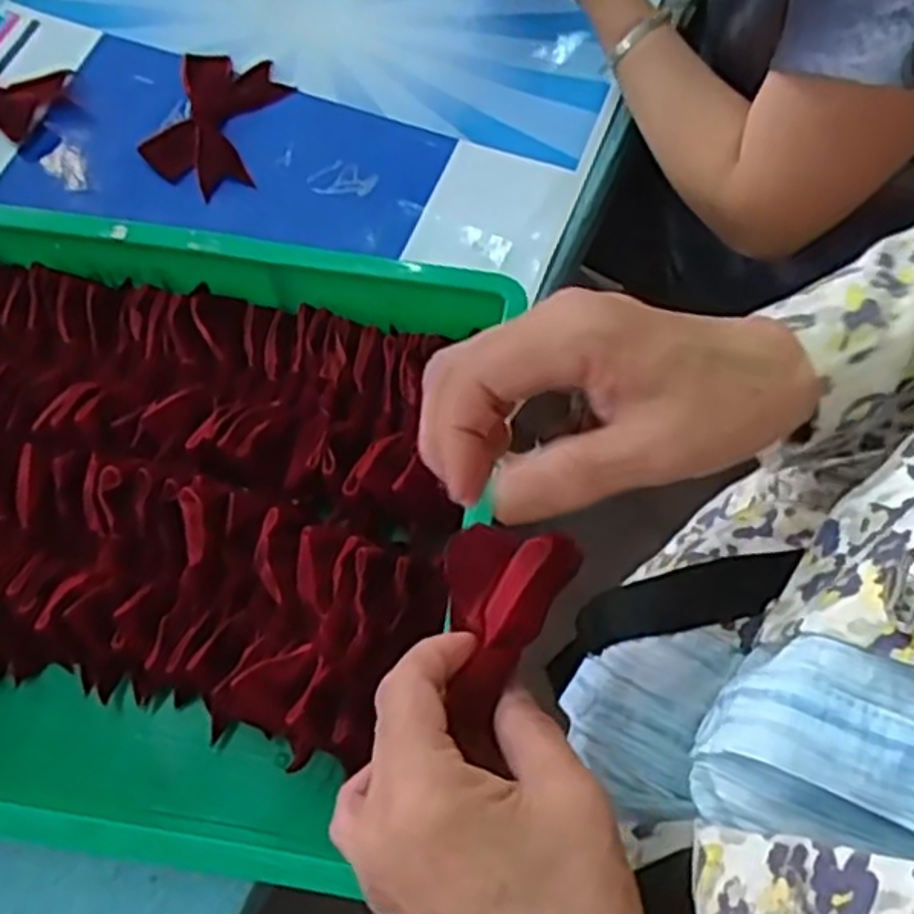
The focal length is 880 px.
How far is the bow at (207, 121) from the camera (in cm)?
71.6
